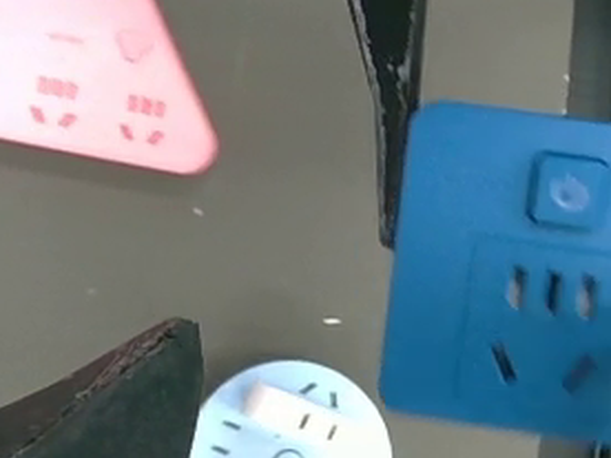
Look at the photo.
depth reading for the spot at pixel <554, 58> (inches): 18.9
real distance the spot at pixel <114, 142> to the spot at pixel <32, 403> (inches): 13.1
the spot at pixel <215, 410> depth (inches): 16.6
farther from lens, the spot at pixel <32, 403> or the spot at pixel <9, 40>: spot at pixel <9, 40>
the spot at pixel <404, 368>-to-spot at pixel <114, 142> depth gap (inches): 10.8
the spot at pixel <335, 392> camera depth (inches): 16.8
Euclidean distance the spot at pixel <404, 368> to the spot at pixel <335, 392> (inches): 10.9
